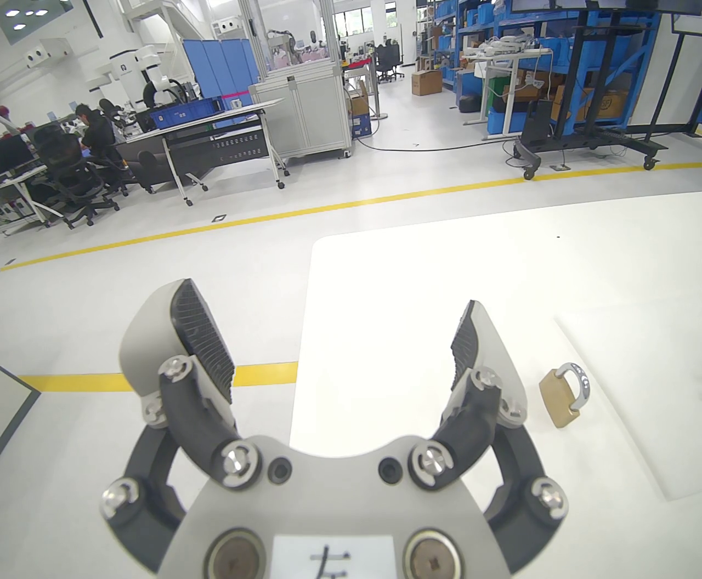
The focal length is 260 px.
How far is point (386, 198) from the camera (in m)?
2.150
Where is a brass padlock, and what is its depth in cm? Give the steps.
Location: (559, 398)
Edge pixels: (555, 369), (578, 416)
Span in pixels = √((578 - 555)² + (416 - 369)²) = 52 px
True span ≈ 4.1 cm
Distance = focal length · true span / span in pixels = 260 · 4.1 / 52 = 20.5 cm
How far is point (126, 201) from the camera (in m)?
3.457
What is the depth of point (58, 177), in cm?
292.1
